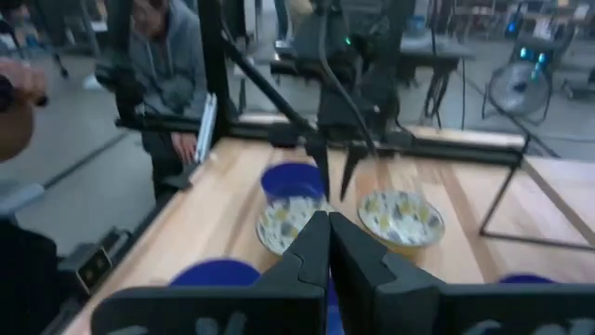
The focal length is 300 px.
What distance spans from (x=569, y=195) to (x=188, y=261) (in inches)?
18.31

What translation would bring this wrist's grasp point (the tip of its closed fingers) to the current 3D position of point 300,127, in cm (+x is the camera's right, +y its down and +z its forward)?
(-0.7, -7.7, 32.7)

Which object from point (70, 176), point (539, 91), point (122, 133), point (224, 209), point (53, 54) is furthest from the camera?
point (53, 54)

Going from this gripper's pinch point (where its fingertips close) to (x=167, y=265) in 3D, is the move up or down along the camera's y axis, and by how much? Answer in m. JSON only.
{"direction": "down", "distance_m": 0.112}

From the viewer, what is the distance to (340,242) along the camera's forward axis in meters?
0.083

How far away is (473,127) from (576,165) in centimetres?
285.2

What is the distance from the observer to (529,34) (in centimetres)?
358.8

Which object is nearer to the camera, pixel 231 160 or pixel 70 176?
pixel 231 160

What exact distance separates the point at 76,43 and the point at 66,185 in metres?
2.631

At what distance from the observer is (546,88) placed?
3.002m

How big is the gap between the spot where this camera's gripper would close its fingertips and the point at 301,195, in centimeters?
41.7

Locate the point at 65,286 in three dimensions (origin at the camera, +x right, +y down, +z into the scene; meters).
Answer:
(-0.266, 0.134, 0.342)

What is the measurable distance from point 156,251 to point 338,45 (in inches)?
14.35

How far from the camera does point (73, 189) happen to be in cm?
179.1

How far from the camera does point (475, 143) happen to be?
0.711 metres

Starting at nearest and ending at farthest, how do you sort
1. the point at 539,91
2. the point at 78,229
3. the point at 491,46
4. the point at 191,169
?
1. the point at 191,169
2. the point at 78,229
3. the point at 539,91
4. the point at 491,46

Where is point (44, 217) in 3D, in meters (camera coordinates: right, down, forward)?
(-1.343, 0.254, 1.581)

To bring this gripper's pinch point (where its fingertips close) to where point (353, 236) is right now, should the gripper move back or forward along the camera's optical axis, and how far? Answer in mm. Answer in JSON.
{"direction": "back", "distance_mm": 25}

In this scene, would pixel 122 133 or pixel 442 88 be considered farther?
pixel 122 133

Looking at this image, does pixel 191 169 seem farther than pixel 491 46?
No

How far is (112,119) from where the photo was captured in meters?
2.575

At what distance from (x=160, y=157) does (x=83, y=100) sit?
2292mm

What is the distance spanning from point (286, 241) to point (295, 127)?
0.164m

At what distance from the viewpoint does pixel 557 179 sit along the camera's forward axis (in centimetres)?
35.6

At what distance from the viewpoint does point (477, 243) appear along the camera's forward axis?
1.518 feet

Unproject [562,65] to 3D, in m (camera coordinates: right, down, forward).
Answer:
(3.100, -1.212, 3.516)

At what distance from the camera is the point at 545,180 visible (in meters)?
0.353
